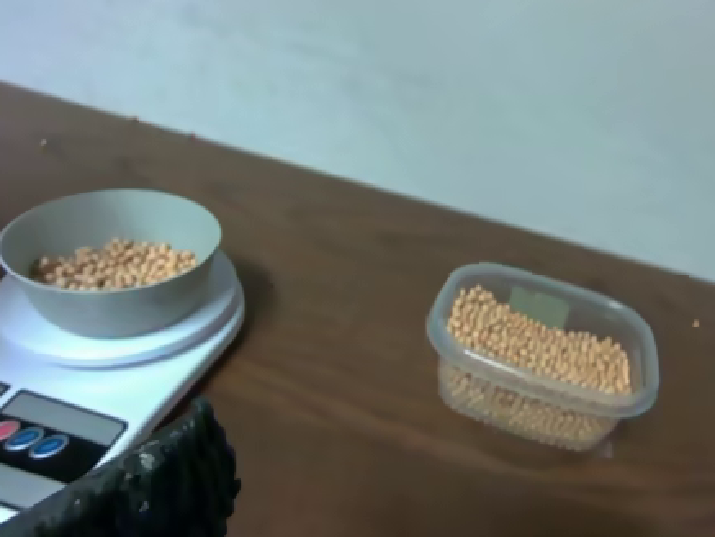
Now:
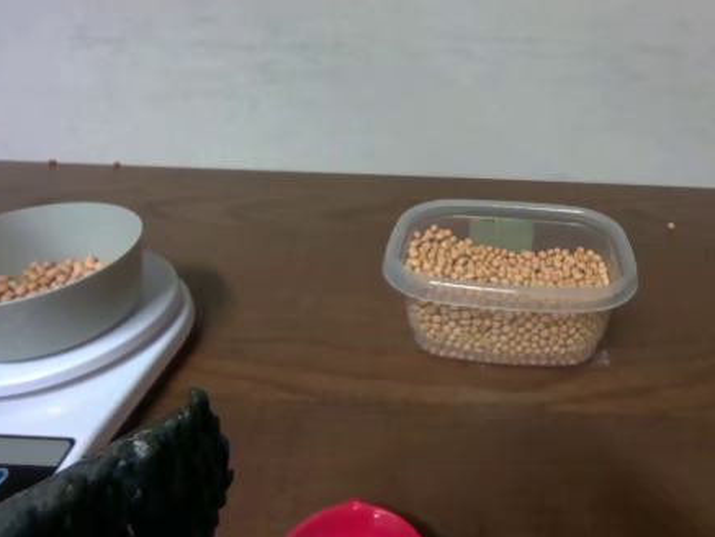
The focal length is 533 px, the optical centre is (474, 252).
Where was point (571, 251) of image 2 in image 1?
[600, 338]
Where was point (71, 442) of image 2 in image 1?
[124, 425]
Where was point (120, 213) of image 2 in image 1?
[203, 215]
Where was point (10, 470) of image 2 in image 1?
[70, 440]
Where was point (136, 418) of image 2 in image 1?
[178, 410]
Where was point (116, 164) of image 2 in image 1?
[192, 135]
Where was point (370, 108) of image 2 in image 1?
[439, 142]
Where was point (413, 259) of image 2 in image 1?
[454, 319]
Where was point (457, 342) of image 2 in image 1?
[477, 406]
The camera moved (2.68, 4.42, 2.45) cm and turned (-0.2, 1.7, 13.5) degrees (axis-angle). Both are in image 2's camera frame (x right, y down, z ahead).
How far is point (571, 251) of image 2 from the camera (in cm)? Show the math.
In image 1: (600, 338)
Lens distortion: small
With the camera's turn undone = (600, 338) rotated by (0.2, -1.7, -13.5) degrees = (600, 306)
Shift in y = 306 - 251 = 55 px
Pixels from centre = 306 - 252 = 54 px
Depth = (focal length · move down - pixels from centre · move ahead) / shift = (533 · 4.42 - 54 · 2.45) / 55 = (2355.86 - 132.3) / 55 = 2223.56 / 55 = 40.4 cm
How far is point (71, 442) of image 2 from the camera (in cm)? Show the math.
In image 1: (124, 425)
Lens distortion: small
With the camera's turn undone = (124, 425) rotated by (0.2, -1.7, -13.5) degrees = (153, 506)
Shift in x = 153 - 71 = 82 px
Pixels from centre = 153 - 474 = -321 px
Depth = (focal length · move right - pixels from centre · move ahead) / shift = (533 · 2.68 - (-321) · 2.45) / 82 = (1428.44 - (-786.45)) / 82 = 2214.89 / 82 = 27.0 cm
